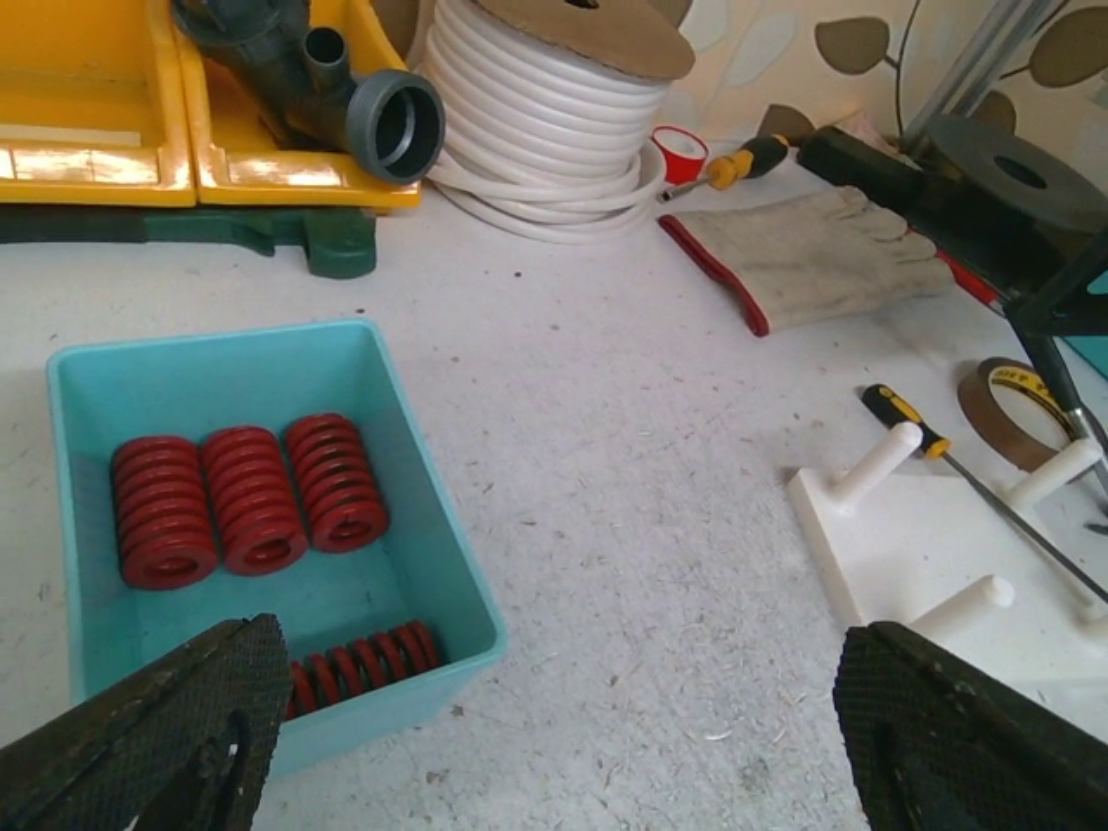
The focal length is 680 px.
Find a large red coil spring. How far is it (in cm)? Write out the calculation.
Position in the image: (348, 518)
Edges: (319, 413), (355, 547)
Size in pixels = sqrt((355 - 319)^2 + (547 - 413)^2) = 139 px
Real size ≈ 5.7 cm
Distance from the camera = focal length * real size / size in pixels = 680 * 5.7 / 139 = 27.9 cm
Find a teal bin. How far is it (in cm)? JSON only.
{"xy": [191, 388], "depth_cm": 25.0}
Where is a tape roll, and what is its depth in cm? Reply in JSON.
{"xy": [994, 425], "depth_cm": 45.8}
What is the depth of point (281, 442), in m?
0.284
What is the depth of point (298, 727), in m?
0.174
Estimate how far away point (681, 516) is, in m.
0.342
